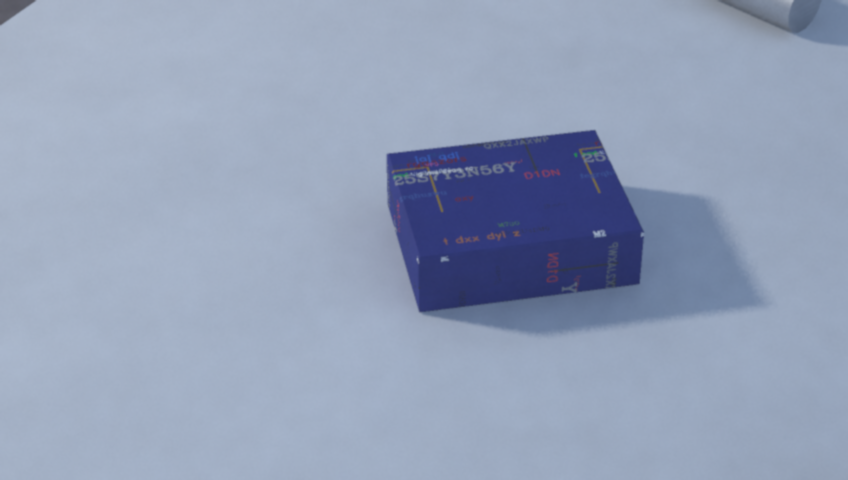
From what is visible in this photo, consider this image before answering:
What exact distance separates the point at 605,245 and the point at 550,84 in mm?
149

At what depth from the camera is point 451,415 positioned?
0.62 m

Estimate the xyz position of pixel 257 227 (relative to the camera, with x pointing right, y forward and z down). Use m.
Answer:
(-0.067, 0.707, -0.005)

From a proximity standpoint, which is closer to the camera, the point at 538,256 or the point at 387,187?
the point at 538,256

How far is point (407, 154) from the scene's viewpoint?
0.70 m

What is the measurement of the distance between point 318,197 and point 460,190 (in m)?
0.07

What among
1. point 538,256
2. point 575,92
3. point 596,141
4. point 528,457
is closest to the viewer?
point 528,457

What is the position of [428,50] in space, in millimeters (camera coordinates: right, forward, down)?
(2, 813, -88)

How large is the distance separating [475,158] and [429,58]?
0.12m

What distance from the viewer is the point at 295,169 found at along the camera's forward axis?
0.74m

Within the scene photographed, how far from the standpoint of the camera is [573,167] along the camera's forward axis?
692 mm

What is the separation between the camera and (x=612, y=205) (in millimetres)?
671

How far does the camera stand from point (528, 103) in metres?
0.78

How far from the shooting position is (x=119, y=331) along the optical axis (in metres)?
0.66

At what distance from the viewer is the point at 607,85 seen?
788mm

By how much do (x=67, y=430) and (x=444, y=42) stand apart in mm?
292
